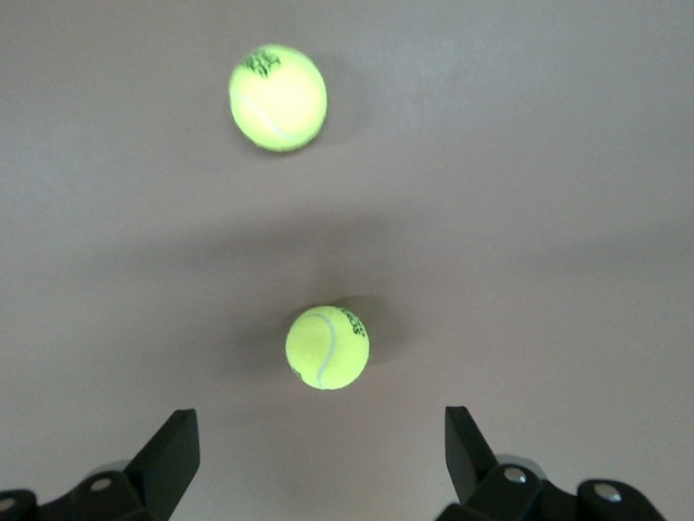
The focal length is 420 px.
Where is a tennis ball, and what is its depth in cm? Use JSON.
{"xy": [278, 97], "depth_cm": 26.5}
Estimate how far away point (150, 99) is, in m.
0.32
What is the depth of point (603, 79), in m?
0.31
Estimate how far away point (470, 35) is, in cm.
30.4
